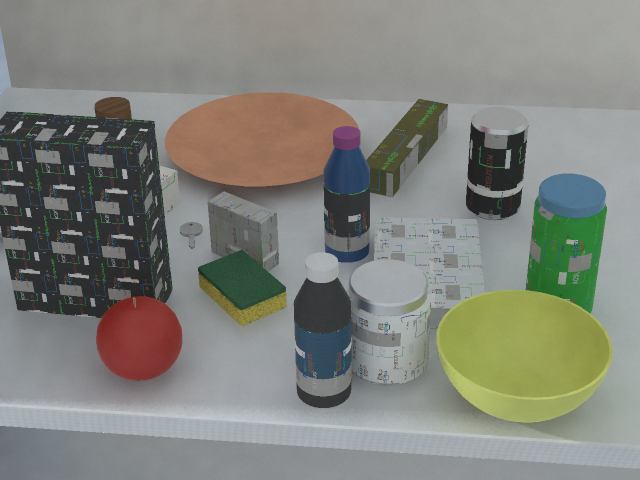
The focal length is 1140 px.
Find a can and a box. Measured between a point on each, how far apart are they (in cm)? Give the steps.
Can: pixel (496, 162), depth ≈ 131.3 cm
Box: pixel (406, 146), depth ≈ 144.1 cm
Gap in the image plane ≈ 9.9 cm
Depth gap = 144.1 - 131.3 = 12.8 cm
Distance = √(gap in the image plane² + depth gap²) = √(9.9² + 12.8²) = 16.2 cm
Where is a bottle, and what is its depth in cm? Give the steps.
Position in the image: (347, 198)
Edges: (347, 126), (347, 262)
Span in pixels = 262 - 126 = 136 px
Actual span ≈ 15.9 cm
Distance = focal length · actual span / span in pixels = 1140 · 15.9 / 136 = 133.3 cm
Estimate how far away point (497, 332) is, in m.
1.142
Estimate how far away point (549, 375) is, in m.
1.117
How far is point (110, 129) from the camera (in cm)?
112.3
